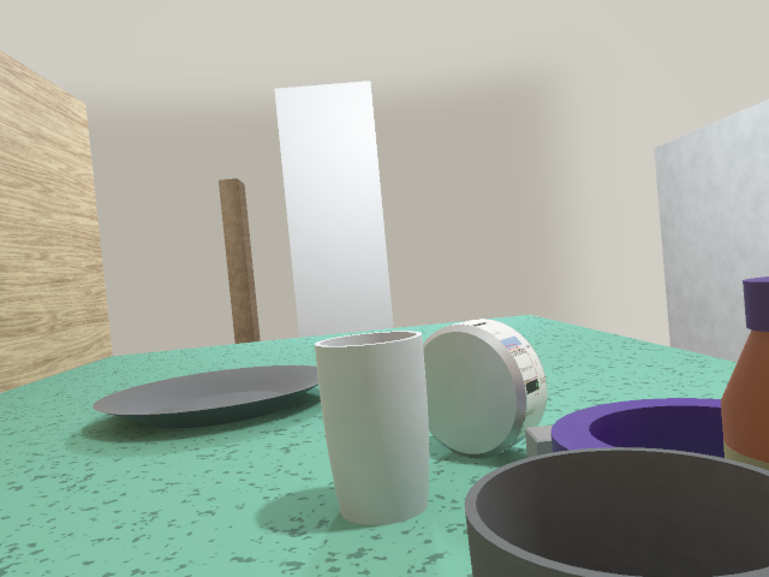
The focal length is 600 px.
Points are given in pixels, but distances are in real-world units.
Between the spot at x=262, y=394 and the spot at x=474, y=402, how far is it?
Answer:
13.1 inches
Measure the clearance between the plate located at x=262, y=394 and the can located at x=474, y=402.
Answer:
6.2 inches
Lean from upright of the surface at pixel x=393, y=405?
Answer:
2°
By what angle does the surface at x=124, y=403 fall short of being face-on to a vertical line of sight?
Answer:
26°
